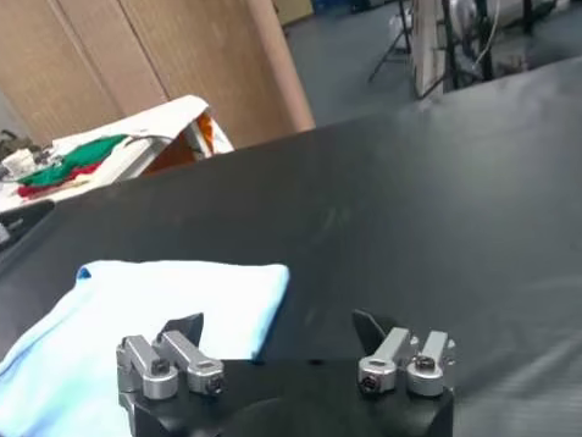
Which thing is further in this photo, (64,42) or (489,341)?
(64,42)

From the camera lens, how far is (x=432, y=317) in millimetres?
281

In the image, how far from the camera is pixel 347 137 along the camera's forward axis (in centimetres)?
56.5

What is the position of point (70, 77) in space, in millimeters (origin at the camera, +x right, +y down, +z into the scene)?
(-1201, -765, 2091)

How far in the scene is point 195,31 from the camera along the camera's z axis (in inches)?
69.47

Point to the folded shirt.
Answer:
(149, 317)

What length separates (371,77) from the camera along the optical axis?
331.1cm

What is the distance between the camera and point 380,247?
1.182 feet

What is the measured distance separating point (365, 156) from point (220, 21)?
1.566 meters

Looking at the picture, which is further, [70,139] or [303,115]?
[303,115]

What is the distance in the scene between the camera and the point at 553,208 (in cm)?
32.7

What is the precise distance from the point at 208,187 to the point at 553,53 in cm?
269.6

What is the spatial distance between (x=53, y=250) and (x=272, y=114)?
1574 mm

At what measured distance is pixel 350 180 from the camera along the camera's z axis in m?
0.470

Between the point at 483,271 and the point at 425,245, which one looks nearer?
the point at 483,271

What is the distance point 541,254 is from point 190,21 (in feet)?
5.933

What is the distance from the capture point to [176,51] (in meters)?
1.777

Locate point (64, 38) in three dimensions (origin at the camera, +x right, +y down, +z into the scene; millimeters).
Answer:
(-1163, -922, 1970)
